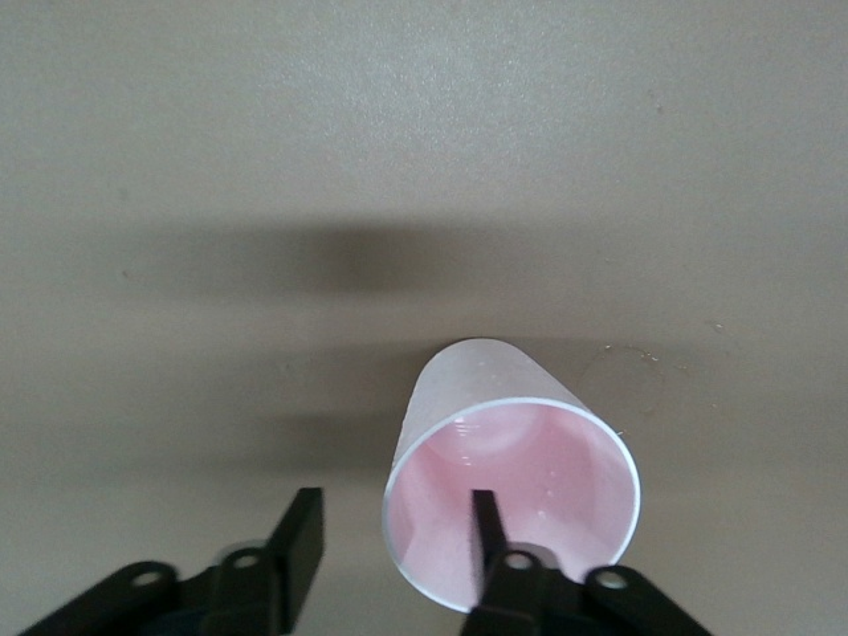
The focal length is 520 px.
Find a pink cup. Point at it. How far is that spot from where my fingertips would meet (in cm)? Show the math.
Where the fingertips would meet: pixel (395, 517), depth ~ 16.4 cm
Pink cup: pixel (490, 423), depth ~ 22.5 cm
Forward = object depth - fingertip depth = 22.5 - 16.4 = 6.1 cm
Right of the fingertips ~ 3.8 cm
Down from the fingertips ~ -1.9 cm
Total distance = sqrt(forward**2 + right**2 + down**2) = sqrt(6.1**2 + 3.8**2 + (-1.9)**2) = 7.4 cm
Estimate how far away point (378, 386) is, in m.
0.224
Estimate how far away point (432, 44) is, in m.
0.186
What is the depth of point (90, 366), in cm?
21.4
